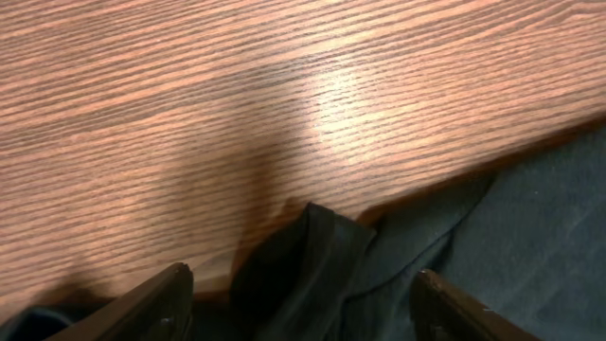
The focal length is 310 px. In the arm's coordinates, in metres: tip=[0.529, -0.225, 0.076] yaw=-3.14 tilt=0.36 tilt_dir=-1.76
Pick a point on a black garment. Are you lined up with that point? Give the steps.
Black garment: pixel (506, 231)
Where the gripper would land: (292, 216)
Error right in the image ≈ 0.119 m
Error up in the image ≈ -0.007 m
Image right, in the arm's axes = (cos(yaw), sin(yaw)) = (cos(-3.14), sin(-3.14)) = (-1.000, -0.002)
Image up, in the arm's axes = (-sin(yaw), cos(yaw)) = (0.002, -1.000)
Move = error right × image right + error up × image up = 0.119 × (-1.000, -0.002) + (-0.007) × (0.002, -1.000) = (-0.119, 0.007) m
Target = tip + move = (0.529, -0.225) + (-0.119, 0.007) = (0.410, -0.218) m
Distance to move = √((-0.119)² + 0.007²) = 0.119 m
Lined up (within 0.02 m)? 0.119 ≥ 0.02, so no
